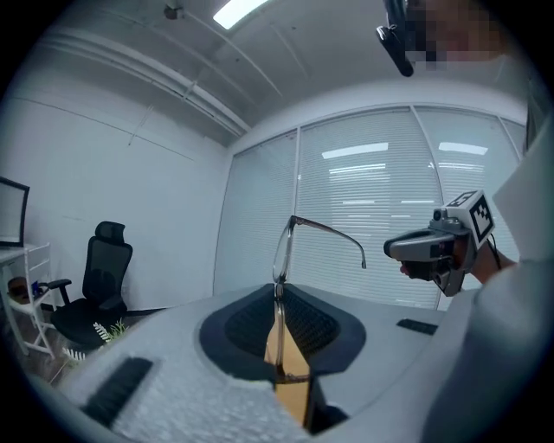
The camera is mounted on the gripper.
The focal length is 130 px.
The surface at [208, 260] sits 1.64 metres from the camera.
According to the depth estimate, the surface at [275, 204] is 1.20 metres from the camera.
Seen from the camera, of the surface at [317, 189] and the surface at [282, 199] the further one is the surface at [282, 199].
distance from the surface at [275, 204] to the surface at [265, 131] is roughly 1.06 metres
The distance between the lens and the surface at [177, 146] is 1.36 metres.
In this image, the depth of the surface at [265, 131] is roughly 1.50 metres.
